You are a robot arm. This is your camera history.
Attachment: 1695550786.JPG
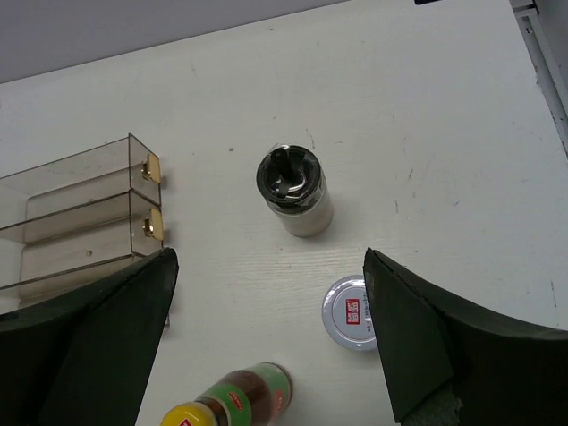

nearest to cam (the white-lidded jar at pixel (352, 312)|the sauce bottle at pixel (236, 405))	The sauce bottle.
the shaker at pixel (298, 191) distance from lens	32 cm.
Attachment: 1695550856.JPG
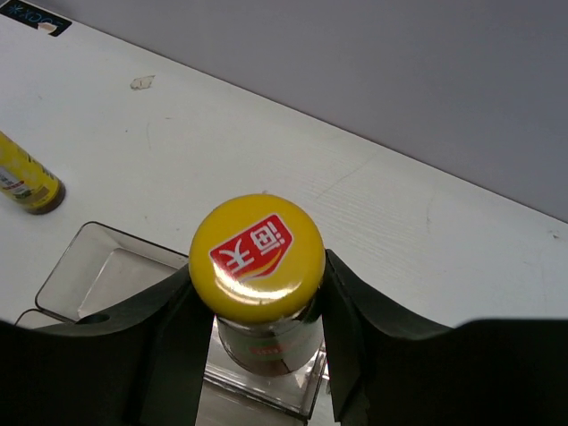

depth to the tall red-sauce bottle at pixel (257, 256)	10 cm.
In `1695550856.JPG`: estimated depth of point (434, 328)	7 cm.
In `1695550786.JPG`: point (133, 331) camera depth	11 cm.
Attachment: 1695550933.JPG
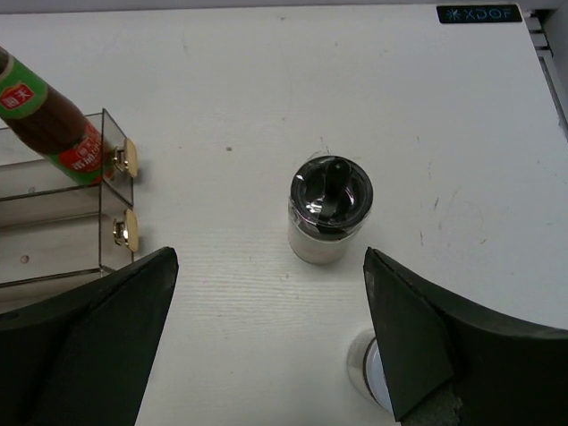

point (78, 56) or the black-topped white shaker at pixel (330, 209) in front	The black-topped white shaker at pixel (330, 209).
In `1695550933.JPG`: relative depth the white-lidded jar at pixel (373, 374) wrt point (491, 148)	-17 cm.
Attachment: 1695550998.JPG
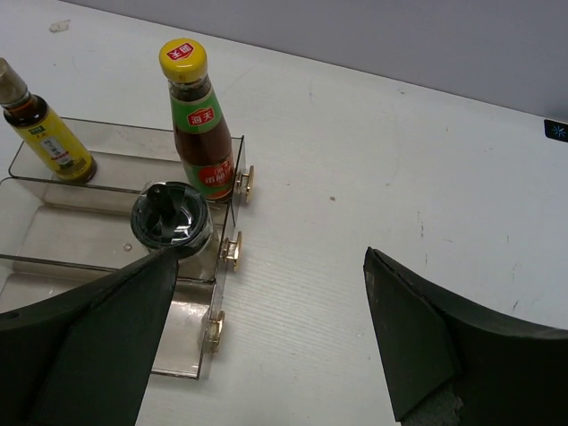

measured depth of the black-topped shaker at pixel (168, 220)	27 cm.
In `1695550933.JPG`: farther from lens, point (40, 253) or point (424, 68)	Point (424, 68).
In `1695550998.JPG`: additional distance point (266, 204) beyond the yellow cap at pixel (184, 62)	17 cm.
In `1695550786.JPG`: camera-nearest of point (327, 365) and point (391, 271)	Point (391, 271).
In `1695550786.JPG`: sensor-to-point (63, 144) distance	55 cm.
